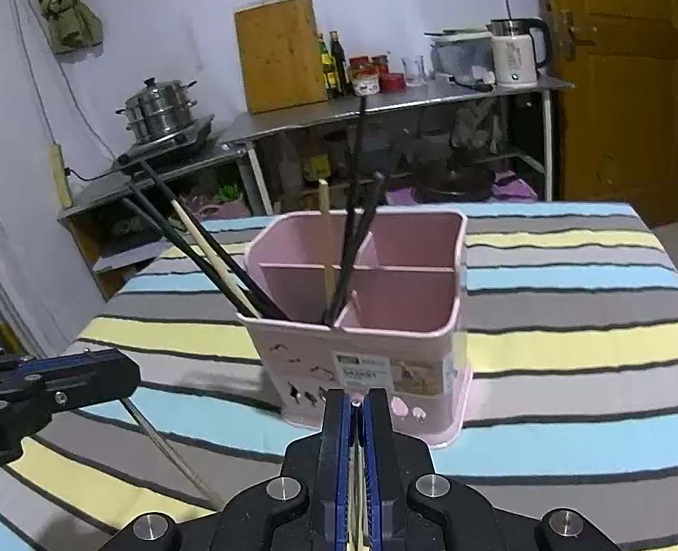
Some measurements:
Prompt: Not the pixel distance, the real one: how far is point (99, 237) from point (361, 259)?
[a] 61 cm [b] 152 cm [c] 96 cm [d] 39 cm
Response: [b]

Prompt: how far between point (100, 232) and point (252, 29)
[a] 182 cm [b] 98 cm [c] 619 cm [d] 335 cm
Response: [b]

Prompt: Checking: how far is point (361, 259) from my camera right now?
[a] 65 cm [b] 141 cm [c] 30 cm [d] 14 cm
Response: [c]

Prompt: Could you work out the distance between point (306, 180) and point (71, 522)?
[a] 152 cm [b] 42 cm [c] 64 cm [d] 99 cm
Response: [a]

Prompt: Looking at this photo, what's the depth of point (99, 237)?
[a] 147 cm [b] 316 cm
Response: [a]

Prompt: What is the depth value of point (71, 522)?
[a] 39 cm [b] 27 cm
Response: [b]

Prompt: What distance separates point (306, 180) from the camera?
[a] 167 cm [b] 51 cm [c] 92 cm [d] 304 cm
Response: [a]

